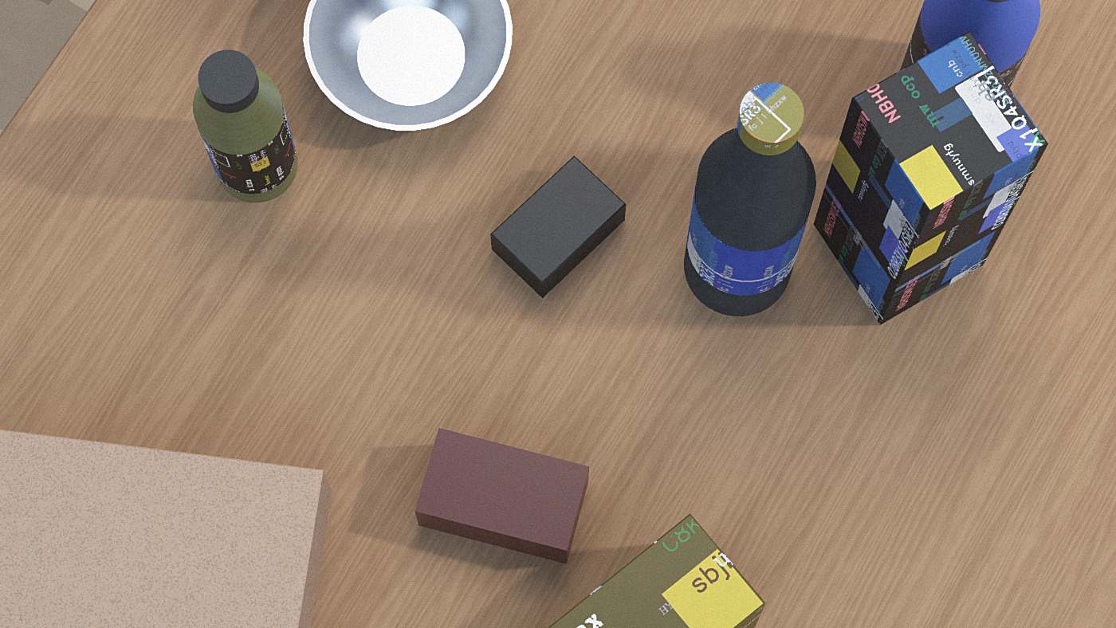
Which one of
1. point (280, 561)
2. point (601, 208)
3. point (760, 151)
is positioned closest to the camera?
point (760, 151)

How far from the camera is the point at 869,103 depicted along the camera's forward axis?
47.01 inches

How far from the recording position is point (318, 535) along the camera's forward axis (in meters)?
1.297

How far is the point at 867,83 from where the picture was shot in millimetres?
1402

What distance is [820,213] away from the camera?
1352 mm

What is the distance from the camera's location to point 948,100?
1.194 m

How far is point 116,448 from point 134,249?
0.450 ft

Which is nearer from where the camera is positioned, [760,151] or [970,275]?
[760,151]

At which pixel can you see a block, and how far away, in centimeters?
(502, 496), 129.6 centimeters

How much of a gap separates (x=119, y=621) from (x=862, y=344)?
0.428 meters

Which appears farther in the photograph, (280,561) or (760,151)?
(280,561)

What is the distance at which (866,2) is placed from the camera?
1.417m

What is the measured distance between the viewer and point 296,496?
1279 millimetres

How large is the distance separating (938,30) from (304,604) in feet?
1.450

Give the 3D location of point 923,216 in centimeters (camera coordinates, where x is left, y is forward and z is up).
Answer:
(-17.7, 119.0, 4.7)

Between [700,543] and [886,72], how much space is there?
31.8cm

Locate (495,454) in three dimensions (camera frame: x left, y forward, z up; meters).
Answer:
(0.033, 1.302, -0.074)

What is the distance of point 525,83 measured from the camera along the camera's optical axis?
140.2cm
